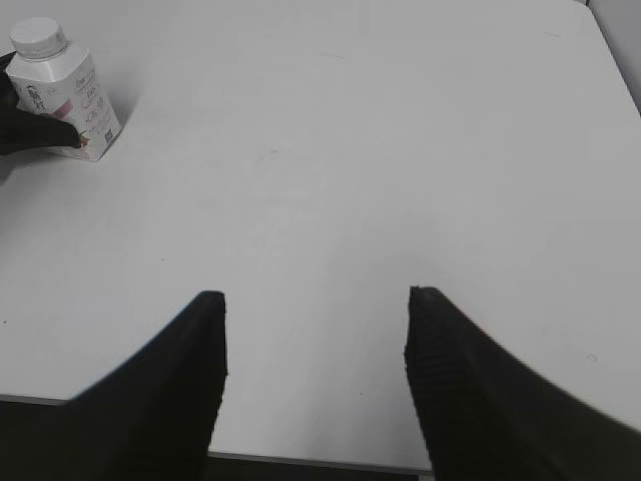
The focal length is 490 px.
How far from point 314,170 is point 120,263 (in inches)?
7.17

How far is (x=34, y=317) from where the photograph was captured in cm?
36.1

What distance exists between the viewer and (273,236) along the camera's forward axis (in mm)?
407

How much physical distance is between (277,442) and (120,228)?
0.214m

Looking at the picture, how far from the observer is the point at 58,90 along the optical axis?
388mm

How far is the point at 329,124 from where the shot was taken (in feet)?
1.597

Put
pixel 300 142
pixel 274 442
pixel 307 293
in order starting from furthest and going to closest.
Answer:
1. pixel 300 142
2. pixel 307 293
3. pixel 274 442

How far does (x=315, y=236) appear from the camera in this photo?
0.408m

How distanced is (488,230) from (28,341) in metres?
0.361

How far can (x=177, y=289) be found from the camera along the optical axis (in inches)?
14.86

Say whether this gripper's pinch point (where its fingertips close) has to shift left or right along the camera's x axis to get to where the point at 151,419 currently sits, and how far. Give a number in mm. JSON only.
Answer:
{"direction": "left", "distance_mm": 24}

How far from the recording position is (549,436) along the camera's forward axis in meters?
0.064

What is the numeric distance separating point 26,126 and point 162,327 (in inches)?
7.49

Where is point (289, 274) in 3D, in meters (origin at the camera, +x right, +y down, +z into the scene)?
(-0.026, 0.041, 0.387)

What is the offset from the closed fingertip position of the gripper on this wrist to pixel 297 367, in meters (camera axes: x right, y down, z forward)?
(-0.016, 0.076, 0.222)

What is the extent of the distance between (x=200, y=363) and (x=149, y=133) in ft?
1.362

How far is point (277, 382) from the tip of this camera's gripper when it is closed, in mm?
233

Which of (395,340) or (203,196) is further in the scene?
(203,196)

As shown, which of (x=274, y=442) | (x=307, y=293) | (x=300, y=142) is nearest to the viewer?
(x=274, y=442)

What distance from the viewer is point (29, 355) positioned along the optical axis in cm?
34.5

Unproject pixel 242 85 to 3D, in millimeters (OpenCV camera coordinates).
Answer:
(-84, -143, 518)

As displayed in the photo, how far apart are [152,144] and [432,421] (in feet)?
1.375

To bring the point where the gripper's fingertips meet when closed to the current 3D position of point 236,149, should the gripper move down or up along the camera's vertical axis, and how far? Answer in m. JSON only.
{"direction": "up", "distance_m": 0.094}

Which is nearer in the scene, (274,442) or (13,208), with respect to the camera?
(274,442)

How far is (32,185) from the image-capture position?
17.01 inches

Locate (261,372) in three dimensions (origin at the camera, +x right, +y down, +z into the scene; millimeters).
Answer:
(-42, 104, 341)
